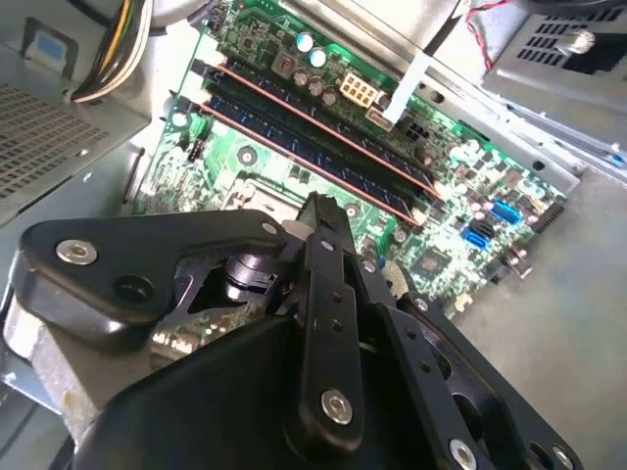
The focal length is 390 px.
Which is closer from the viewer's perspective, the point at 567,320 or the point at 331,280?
the point at 331,280

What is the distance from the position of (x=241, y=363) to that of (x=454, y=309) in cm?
26.2

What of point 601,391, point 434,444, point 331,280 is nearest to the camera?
point 434,444

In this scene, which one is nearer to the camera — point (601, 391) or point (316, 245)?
point (316, 245)

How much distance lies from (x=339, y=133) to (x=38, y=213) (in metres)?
0.136

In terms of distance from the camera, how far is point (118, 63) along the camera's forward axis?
0.665 ft

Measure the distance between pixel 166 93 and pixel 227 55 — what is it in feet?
0.153

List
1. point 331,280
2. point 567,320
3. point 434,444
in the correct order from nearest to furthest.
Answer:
1. point 434,444
2. point 331,280
3. point 567,320

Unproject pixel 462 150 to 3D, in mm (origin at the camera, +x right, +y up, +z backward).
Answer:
(91, 51, -232)

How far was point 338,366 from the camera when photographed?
0.234 ft

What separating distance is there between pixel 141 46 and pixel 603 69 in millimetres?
212

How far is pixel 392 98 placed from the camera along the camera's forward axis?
0.663 feet

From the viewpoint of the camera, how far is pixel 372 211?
0.256 m

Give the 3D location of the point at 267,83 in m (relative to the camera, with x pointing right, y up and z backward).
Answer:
(-0.023, 0.079, -0.201)

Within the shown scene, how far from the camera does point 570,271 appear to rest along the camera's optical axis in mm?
233

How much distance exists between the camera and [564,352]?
215mm

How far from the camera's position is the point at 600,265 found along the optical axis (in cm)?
21.8

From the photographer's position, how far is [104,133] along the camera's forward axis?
19.5 centimetres

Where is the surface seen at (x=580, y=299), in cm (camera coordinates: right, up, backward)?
(15.4, -3.7, -22.0)

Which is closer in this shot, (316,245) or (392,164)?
(316,245)

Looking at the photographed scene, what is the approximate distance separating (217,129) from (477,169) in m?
0.161

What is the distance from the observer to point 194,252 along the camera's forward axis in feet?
0.281

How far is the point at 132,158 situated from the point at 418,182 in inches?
6.59
